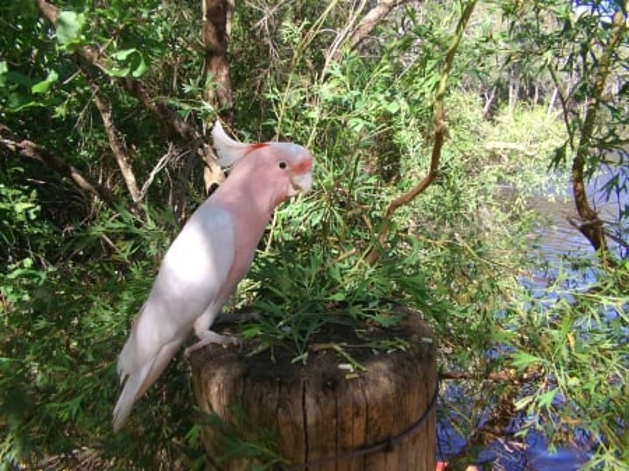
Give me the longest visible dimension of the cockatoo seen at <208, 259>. 35.0 centimetres
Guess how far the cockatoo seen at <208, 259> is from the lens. 85.7 centimetres
